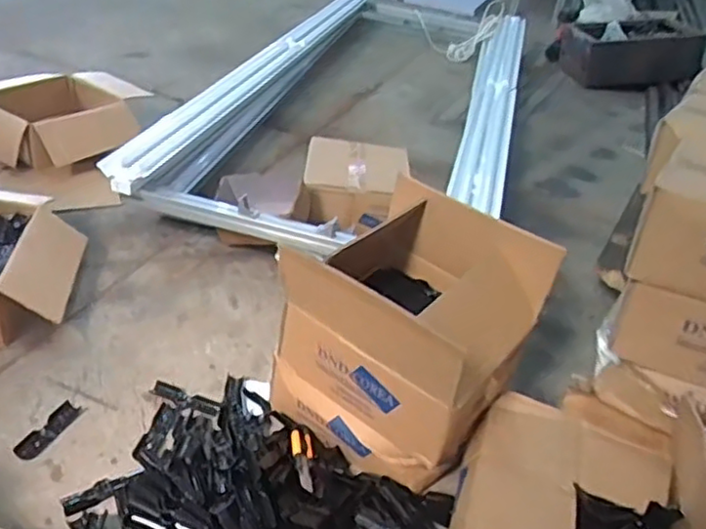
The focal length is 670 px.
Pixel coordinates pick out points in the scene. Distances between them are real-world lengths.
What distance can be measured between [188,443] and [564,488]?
0.569 meters

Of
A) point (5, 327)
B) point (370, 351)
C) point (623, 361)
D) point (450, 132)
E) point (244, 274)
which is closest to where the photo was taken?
point (370, 351)

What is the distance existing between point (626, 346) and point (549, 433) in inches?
6.94

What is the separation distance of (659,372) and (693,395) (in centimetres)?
5.2

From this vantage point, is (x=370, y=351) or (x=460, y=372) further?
(x=370, y=351)

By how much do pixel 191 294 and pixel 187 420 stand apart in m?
0.387

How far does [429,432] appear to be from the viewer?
0.958 metres

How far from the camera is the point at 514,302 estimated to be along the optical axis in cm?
106.6

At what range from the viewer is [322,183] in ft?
5.372

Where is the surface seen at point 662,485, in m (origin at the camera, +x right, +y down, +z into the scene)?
(0.462, 0.332, 1.050)

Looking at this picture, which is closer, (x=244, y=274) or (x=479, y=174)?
(x=244, y=274)

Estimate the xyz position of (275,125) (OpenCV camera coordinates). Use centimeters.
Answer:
(-25.2, -45.2, 215.7)

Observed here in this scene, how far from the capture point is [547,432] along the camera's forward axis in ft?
3.519

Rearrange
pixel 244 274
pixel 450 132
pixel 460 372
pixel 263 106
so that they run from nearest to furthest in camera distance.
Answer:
pixel 460 372
pixel 244 274
pixel 263 106
pixel 450 132

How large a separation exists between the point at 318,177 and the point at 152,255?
45.4 centimetres

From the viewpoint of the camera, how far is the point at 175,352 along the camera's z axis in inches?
49.48

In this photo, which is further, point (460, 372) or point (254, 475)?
point (254, 475)

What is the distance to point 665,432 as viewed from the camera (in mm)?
1052

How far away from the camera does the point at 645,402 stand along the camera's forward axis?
1053mm

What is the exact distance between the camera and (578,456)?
104.0 centimetres

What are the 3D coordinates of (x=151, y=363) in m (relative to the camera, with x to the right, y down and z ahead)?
(-0.375, 0.185, 1.217)

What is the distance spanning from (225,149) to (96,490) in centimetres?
110.6

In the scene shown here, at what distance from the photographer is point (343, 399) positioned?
3.389ft
